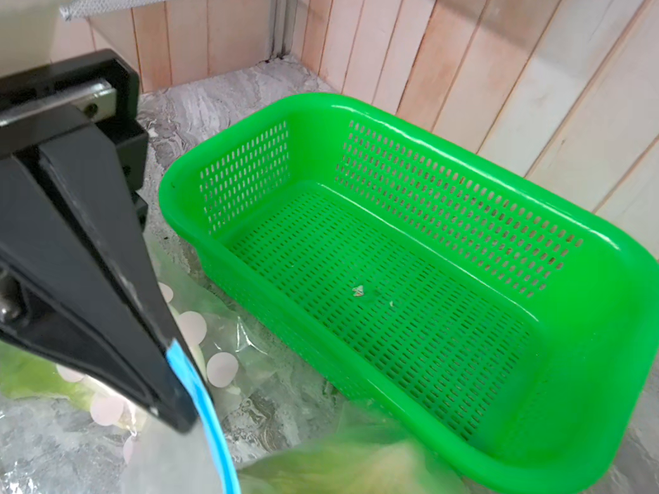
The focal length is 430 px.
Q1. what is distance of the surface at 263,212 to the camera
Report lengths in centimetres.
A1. Depth: 50.5 centimetres.

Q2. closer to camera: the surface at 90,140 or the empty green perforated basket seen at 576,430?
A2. The surface at 90,140 is nearer.

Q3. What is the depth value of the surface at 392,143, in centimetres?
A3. Maybe 49.1 centimetres.

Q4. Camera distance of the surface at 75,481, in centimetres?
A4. Maybe 27.6 centimetres.

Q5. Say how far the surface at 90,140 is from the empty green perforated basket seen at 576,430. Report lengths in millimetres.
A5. Just about 318 millimetres.

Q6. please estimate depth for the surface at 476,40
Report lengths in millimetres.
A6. The depth is 569 millimetres.

